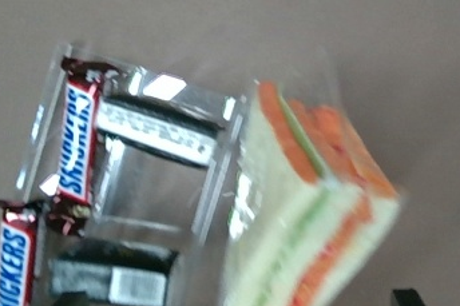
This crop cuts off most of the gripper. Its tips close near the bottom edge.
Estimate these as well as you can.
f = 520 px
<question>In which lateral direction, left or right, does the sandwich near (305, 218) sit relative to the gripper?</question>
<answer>right</answer>
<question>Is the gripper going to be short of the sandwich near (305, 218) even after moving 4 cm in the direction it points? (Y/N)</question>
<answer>Y</answer>
